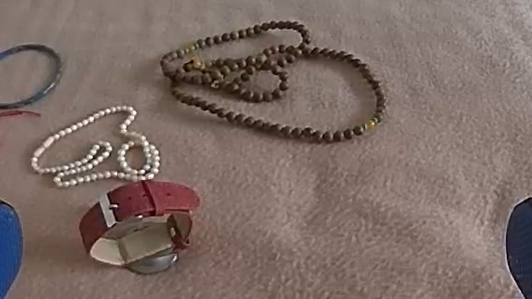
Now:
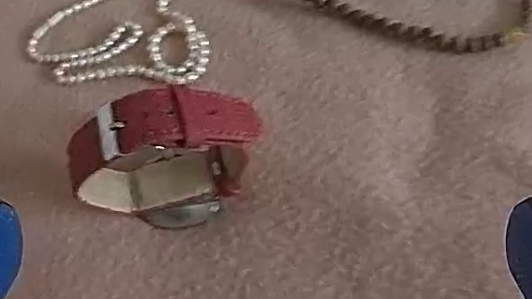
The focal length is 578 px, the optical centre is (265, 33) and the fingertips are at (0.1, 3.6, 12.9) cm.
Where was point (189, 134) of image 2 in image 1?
[157, 207]
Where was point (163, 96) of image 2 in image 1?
[138, 186]
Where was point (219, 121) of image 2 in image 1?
[173, 199]
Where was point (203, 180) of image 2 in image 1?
[165, 240]
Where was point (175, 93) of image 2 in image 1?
[145, 184]
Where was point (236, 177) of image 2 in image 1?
[186, 236]
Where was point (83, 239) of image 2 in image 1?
[91, 286]
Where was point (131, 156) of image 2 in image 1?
[121, 226]
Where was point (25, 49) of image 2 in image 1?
[29, 165]
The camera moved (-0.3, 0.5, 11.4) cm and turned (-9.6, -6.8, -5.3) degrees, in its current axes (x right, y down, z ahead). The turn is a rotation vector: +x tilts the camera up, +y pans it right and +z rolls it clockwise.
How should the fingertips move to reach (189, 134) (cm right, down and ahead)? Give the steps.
In image 1: (157, 207)
Lens distortion: too large to triangulate
Depth by eye ≈ 15.7 cm
Right of the camera = (x − centre x) × depth / focal length = (189 − 265) × 15.7 / 578 = -2.1 cm
Down from the camera = (y − centre y) × depth / focal length = (134 − 33) × 15.7 / 578 = 2.7 cm
Offset = (right, down, depth) − fingertips = (-2.1, 2.7, 15.7) − (0.1, 3.6, 12.9) = (-2.2, -0.9, 2.8) cm
Would the fingertips close on that exact spot? no
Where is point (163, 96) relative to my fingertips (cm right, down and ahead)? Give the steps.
In image 1: (138, 186)
Lens distortion: too large to triangulate
Depth by eye ≈ 16.4 cm
Right of the camera = (x − centre x) × depth / focal length = (163 − 265) × 16.4 / 578 = -2.9 cm
Down from the camera = (y − centre y) × depth / focal length = (96 − 33) × 16.4 / 578 = 1.8 cm
Offset = (right, down, depth) − fingertips = (-2.9, 1.8, 16.4) − (0.1, 3.6, 12.9) = (-3.0, -1.8, 3.5) cm
Would the fingertips close on that exact spot? no
